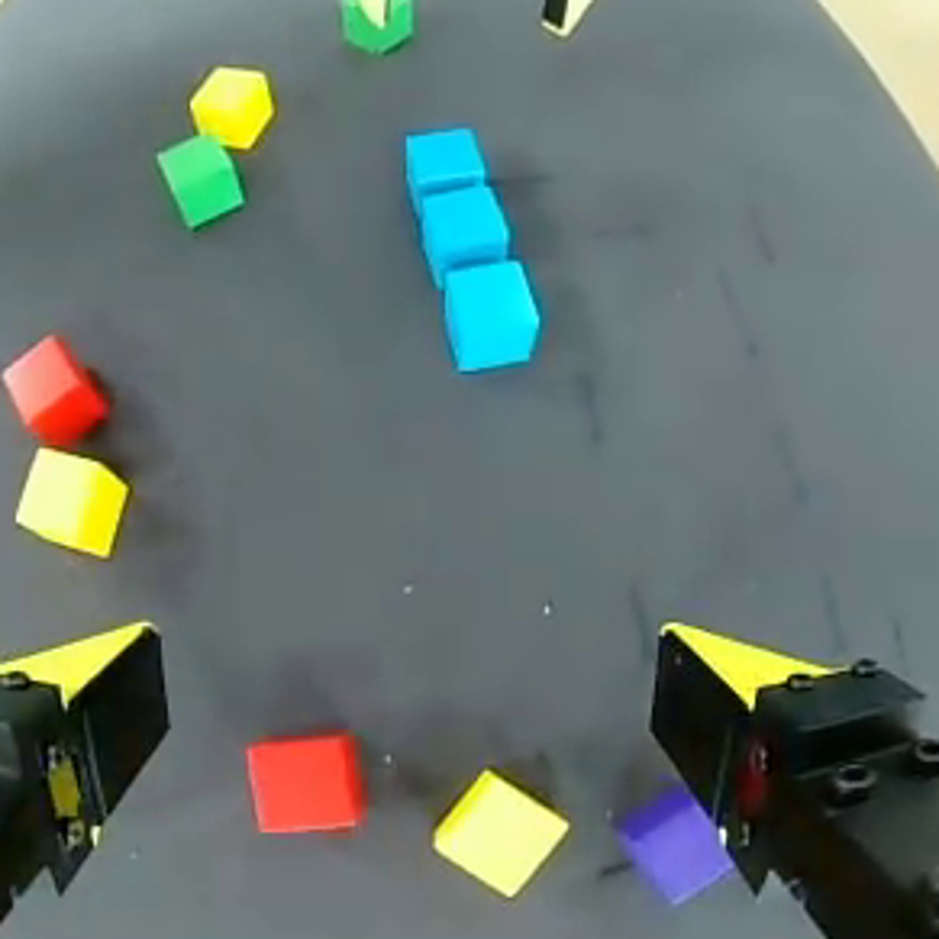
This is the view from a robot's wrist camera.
(1) What's the grasp width for the blue cube at column 488, row 304?
a. 3.5 cm
b. 2.4 cm
c. 5.3 cm
Solution: a
(2) Which has the lower depth value, the plain yellow cube at column 230, row 111 or the red cube at column 301, row 776?
a. the plain yellow cube
b. the red cube
Solution: b
